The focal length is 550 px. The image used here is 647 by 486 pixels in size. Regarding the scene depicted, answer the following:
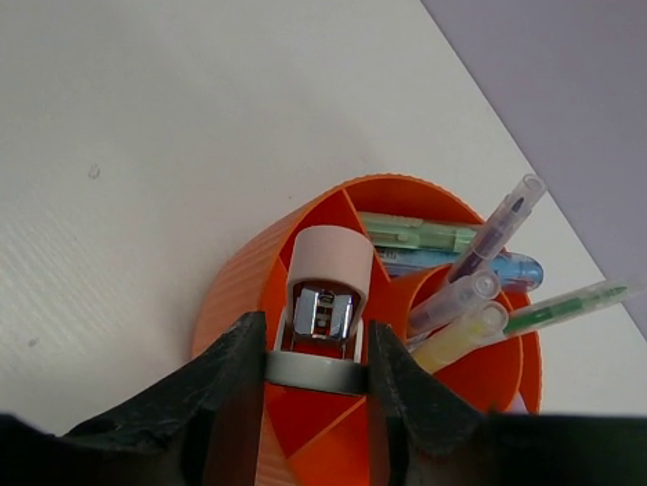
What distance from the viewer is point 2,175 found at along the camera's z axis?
0.238 m

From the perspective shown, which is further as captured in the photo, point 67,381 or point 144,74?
point 144,74

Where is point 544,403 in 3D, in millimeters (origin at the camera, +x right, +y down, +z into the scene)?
(163, 118, 390)

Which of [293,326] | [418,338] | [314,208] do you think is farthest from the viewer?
[314,208]

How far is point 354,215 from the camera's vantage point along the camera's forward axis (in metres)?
0.215

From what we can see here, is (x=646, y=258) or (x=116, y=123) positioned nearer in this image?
(x=116, y=123)

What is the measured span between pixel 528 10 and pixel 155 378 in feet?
1.109

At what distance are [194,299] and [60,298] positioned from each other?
60mm

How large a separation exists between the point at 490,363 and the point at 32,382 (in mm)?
189

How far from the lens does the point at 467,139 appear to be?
1.360 ft

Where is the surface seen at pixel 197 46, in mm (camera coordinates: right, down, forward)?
(-70, -108, 308)

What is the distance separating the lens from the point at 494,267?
0.236 metres

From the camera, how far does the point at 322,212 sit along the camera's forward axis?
0.709ft

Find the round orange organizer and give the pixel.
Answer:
[227, 316]

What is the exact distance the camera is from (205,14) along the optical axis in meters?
0.316

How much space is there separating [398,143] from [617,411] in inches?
11.42

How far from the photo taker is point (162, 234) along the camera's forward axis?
26.9cm

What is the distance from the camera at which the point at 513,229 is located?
170mm
